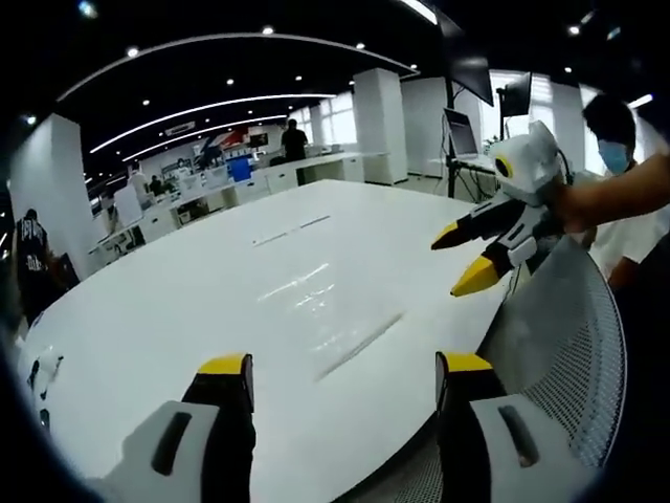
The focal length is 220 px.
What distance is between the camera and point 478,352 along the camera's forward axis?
0.24m

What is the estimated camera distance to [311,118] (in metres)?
5.63

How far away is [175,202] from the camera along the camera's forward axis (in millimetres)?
1821

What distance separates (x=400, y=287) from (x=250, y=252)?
40.4 cm

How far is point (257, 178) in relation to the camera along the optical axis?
7.423ft

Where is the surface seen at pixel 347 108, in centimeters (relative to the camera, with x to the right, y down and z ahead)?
(15.1, -360.7, 472.3)

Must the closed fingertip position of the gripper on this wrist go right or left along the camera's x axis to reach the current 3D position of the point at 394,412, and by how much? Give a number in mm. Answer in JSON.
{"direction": "right", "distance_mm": 60}

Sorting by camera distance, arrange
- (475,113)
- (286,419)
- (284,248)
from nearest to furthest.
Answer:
(286,419) < (284,248) < (475,113)

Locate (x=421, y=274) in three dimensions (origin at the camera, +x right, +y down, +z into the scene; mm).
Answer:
(154, 41, 405)

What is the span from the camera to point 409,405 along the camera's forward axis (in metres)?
0.19

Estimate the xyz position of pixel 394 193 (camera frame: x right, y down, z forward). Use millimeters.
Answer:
(239, -266, 956)

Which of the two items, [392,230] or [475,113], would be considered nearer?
[392,230]

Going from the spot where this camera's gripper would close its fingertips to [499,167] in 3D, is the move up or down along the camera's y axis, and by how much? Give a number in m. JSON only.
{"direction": "up", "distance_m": 0.142}

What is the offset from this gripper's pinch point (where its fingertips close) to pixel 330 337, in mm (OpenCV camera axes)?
(-13, 70, 173)

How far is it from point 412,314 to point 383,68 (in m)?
4.84

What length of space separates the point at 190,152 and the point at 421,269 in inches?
263.86

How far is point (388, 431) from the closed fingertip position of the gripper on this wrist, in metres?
0.15

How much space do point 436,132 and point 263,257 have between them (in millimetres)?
4814

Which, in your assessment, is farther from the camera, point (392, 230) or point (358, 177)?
point (358, 177)

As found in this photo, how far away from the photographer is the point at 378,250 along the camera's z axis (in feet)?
1.65

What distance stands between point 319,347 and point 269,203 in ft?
2.92

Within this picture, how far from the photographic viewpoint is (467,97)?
309.5 cm

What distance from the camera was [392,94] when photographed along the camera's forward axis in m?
3.56

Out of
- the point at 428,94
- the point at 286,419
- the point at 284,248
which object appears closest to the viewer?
the point at 286,419

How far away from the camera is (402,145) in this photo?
409.7 cm

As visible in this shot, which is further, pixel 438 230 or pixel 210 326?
pixel 438 230

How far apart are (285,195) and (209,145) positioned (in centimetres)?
578.0
